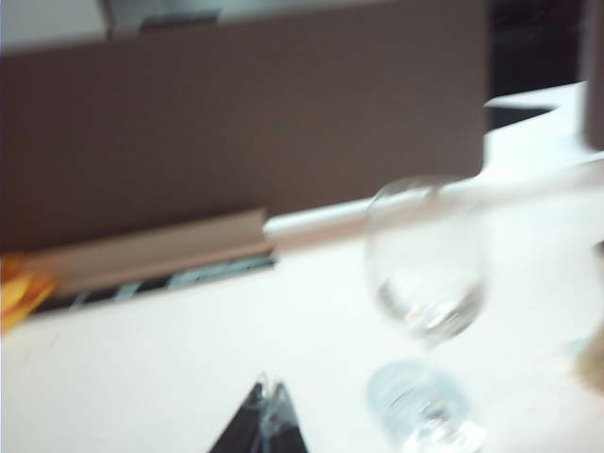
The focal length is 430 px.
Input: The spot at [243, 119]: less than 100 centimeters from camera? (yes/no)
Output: yes
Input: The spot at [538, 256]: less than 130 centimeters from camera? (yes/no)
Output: yes
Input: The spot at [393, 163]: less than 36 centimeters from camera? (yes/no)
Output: no
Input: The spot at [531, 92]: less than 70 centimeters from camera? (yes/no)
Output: no
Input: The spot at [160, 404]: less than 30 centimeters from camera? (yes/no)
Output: no
